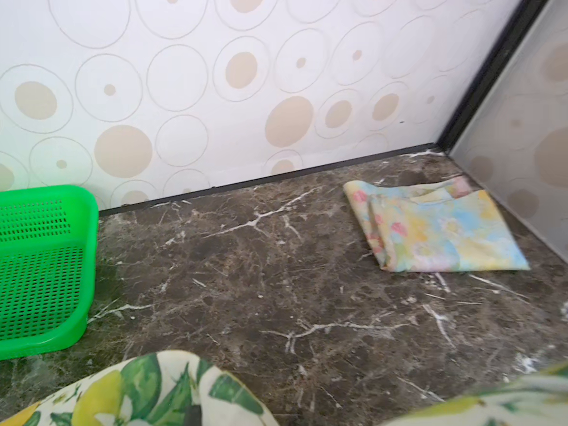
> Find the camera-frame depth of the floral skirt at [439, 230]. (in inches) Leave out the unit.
26
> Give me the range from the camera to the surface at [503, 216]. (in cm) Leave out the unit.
75
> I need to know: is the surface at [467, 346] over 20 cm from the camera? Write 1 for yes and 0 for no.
1
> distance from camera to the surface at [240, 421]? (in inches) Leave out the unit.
3
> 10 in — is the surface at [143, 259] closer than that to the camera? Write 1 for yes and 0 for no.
0
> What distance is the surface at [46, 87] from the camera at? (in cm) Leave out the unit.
44
